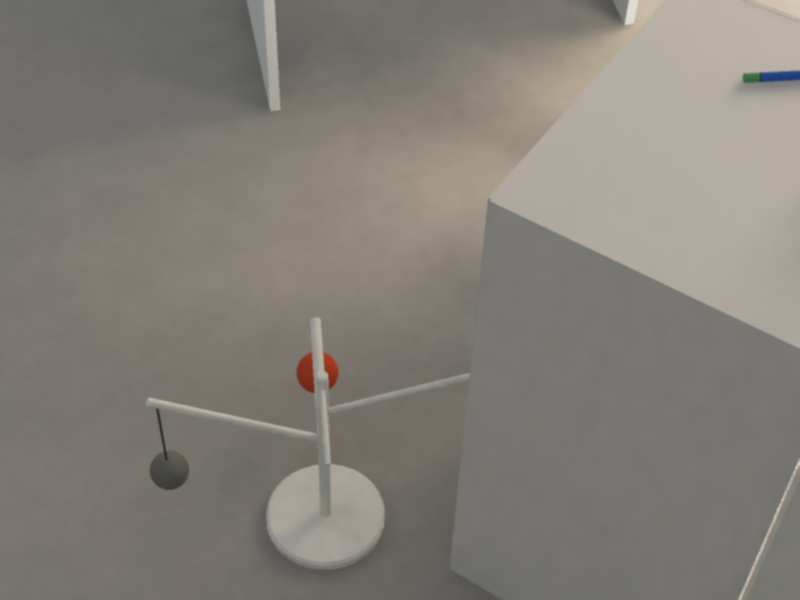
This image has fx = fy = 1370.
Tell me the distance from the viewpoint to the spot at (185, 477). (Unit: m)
1.39 m
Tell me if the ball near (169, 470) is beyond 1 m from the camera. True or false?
True
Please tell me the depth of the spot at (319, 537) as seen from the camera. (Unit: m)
1.46 m
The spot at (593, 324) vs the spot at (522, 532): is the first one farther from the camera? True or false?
False
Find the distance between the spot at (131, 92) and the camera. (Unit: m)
1.94 m
